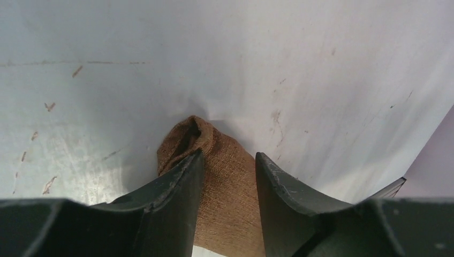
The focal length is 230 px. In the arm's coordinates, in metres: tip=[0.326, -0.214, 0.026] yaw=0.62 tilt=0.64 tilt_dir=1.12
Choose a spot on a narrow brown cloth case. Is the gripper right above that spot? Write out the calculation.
Narrow brown cloth case: at (229, 235)
Going straight down, the gripper lands at: (221, 152)
Offset right in the picture ≈ -0.002 m
Offset up in the picture ≈ -0.080 m
Picture right, in the arm's axes = (cos(yaw), sin(yaw)) = (cos(0.62), sin(0.62)) = (0.814, 0.581)
Picture up, in the arm's axes = (-sin(yaw), cos(yaw)) = (-0.581, 0.814)
Move = offset right × picture right + offset up × picture up = -0.002 × (0.814, 0.581) + (-0.080) × (-0.581, 0.814) = (0.045, -0.066) m
New position = tip + move = (0.326, -0.214) + (0.045, -0.066) = (0.371, -0.280) m
Distance to move = √(0.045² + (-0.066)²) = 0.080 m
Lined up (within 0.02 m)? 0.080 ≥ 0.02, so no
